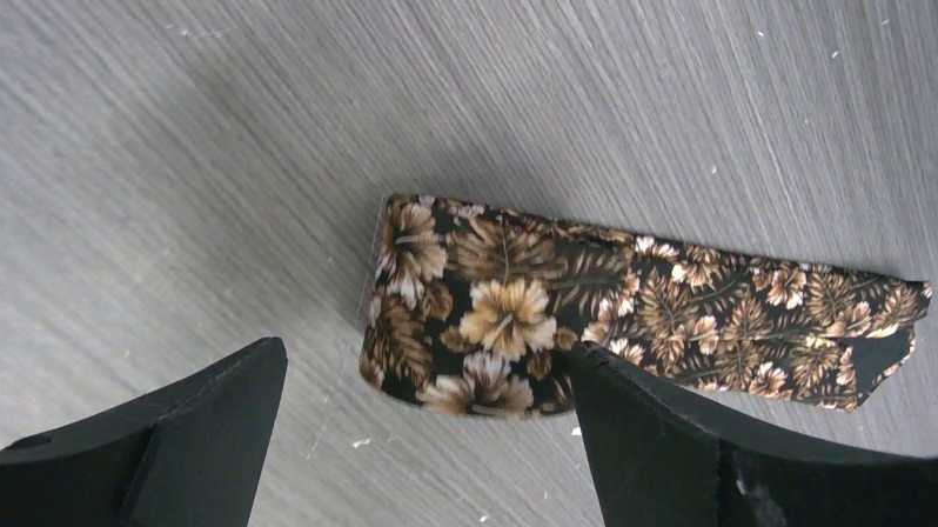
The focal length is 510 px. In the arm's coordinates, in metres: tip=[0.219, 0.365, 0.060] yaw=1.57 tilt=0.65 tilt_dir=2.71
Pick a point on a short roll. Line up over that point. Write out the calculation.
Short roll: pixel (460, 306)
Spot straight below the gripper: (420, 347)
Error right in the picture ~ 0.011 m
Error up in the picture ~ 0.013 m
Picture right, in the arm's axes = (cos(yaw), sin(yaw)) = (cos(1.57), sin(1.57)) = (0.001, 1.000)
Picture up, in the arm's axes = (-sin(yaw), cos(yaw)) = (-1.000, 0.001)
Move = error right * picture right + error up * picture up = 0.011 * (0.001, 1.000) + 0.013 * (-1.000, 0.001) = (-0.013, 0.011) m
Goal = tip + move = (0.219, 0.365) + (-0.013, 0.011) = (0.206, 0.376) m
Distance to move = sqrt((-0.013)**2 + 0.011**2) = 0.017 m
Lined up before moving (within 0.02 m)? 0.017 < 0.02, so yes
